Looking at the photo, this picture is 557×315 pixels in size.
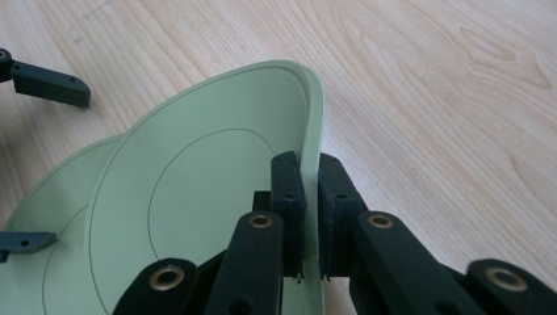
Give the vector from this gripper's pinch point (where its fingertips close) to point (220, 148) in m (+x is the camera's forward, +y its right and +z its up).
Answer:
(0.048, -0.041, 0.011)

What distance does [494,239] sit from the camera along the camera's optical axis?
0.462 ft

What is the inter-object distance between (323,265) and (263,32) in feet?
0.570

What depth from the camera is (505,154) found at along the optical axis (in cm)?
15.4

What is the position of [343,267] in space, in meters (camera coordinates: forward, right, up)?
(0.079, 0.018, -0.031)

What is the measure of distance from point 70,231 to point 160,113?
0.281 feet

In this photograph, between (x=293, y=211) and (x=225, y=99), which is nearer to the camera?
(x=293, y=211)

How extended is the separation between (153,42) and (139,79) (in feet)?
0.107

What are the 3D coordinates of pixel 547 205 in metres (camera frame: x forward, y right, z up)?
(0.143, 0.135, -0.024)

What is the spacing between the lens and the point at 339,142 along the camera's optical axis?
0.169 metres

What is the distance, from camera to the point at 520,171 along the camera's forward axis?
15.0 cm

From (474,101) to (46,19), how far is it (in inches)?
13.15

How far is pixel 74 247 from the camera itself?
15.9cm

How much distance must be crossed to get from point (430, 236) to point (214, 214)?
11.0 cm

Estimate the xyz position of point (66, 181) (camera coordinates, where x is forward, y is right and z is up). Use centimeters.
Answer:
(17.6, -13.1, -1.5)

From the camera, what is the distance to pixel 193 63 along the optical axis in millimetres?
204

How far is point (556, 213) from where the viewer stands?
5.55 inches

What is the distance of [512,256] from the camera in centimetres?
13.7

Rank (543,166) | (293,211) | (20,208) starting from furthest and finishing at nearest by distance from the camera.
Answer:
(20,208) → (543,166) → (293,211)

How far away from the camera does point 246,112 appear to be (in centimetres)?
16.1

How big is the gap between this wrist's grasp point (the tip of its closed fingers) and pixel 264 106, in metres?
0.055

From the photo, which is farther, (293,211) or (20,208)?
(20,208)

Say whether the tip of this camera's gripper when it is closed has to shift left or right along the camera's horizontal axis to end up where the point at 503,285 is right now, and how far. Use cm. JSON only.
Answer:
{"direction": "right", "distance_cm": 3.2}

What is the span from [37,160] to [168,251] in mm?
134

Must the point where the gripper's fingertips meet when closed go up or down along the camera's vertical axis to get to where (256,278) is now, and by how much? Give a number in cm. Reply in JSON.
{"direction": "down", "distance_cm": 1.7}

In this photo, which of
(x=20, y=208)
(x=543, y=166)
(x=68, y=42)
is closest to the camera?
(x=543, y=166)
